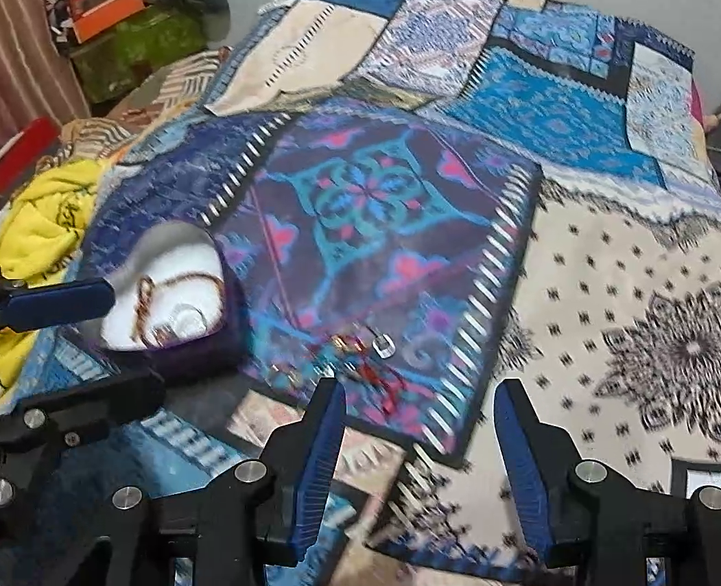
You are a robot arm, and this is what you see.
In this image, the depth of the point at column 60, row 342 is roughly 247 millimeters.
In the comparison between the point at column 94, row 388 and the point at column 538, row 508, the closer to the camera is the point at column 538, row 508.
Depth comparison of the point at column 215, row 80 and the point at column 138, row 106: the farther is the point at column 138, row 106.
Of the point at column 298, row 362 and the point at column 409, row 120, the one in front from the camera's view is the point at column 298, row 362.
